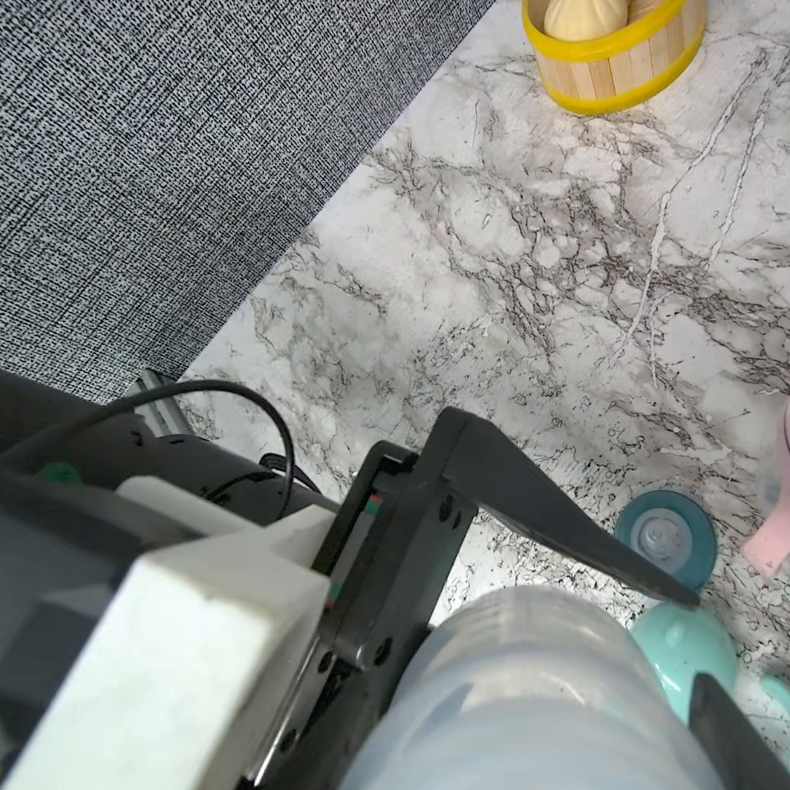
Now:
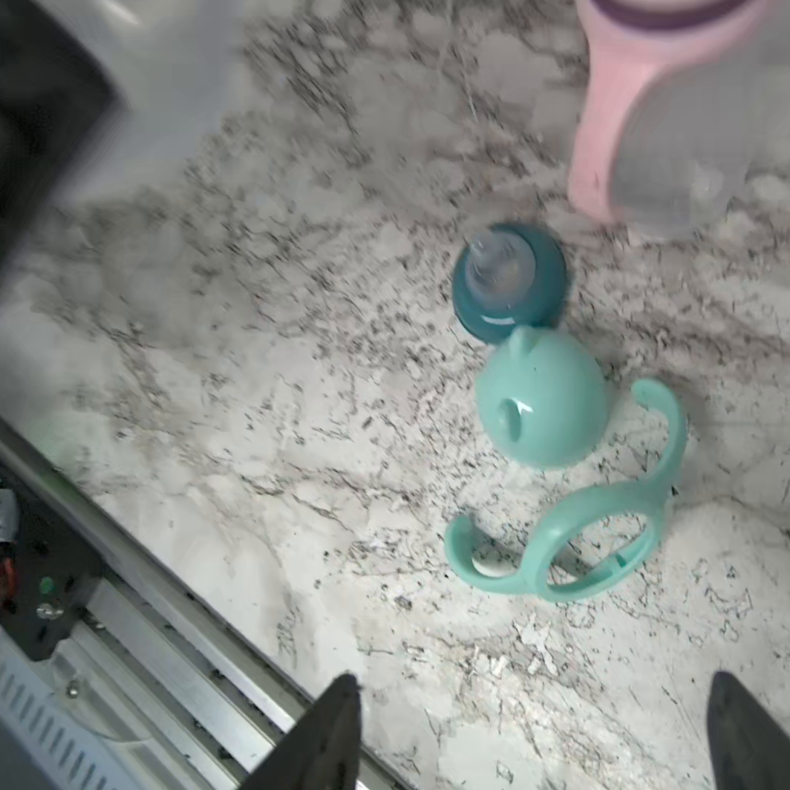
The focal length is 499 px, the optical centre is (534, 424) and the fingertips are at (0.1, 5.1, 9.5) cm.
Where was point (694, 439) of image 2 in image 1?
out of view
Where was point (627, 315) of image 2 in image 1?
[765, 604]
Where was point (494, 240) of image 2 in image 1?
[660, 517]
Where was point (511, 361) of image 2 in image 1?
[665, 646]
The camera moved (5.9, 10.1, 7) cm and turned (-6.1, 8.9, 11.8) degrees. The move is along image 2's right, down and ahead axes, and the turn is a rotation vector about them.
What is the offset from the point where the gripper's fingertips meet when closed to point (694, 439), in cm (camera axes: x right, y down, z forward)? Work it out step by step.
In image 1: out of view, so can't triangulate
Depth by eye: about 25.8 cm
Right of the camera = (x - centre x) * depth / focal length = (694 - 534) * 25.8 / 499 = 8.3 cm
Down from the camera = (y - centre y) * depth / focal length = (439 - 424) * 25.8 / 499 = 0.8 cm
Offset = (right, down, depth) - fingertips = (8.3, 0.8, 25.8) - (0.1, 5.1, 9.5) = (8.2, -4.3, 16.3) cm
Between the fingers? no
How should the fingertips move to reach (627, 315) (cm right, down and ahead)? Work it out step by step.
In image 1: (765, 604)
Lens distortion: small, but non-square pixels can throw off triangulation
Depth by eye: about 27.6 cm
Right of the camera: about 5.2 cm
Down from the camera: about -5.6 cm
Offset = (right, down, depth) - fingertips = (5.2, -5.6, 27.6) - (0.1, 5.1, 9.5) = (5.1, -10.7, 18.1) cm
Between the fingers? no
